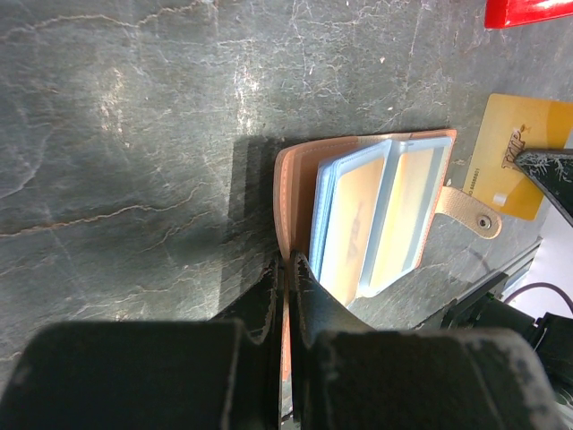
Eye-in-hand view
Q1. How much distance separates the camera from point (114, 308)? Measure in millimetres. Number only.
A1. 116

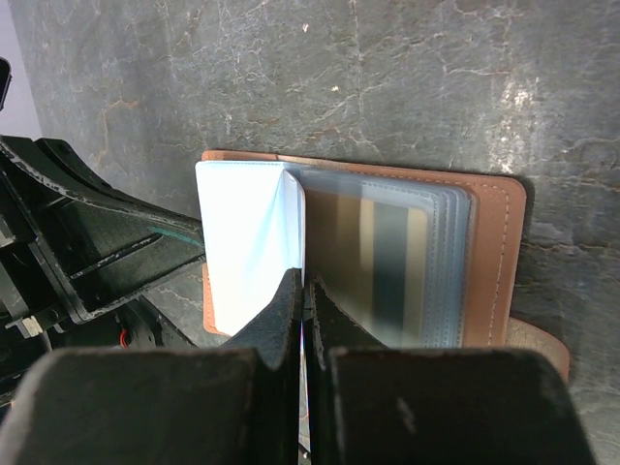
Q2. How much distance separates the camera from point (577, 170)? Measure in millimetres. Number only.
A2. 91

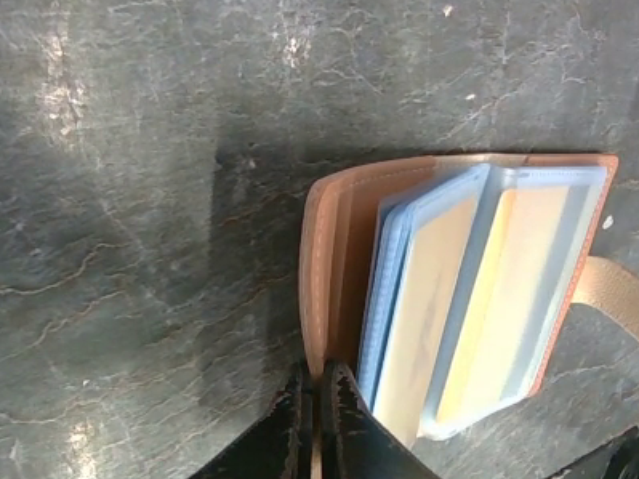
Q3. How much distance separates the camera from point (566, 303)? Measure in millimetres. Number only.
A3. 226

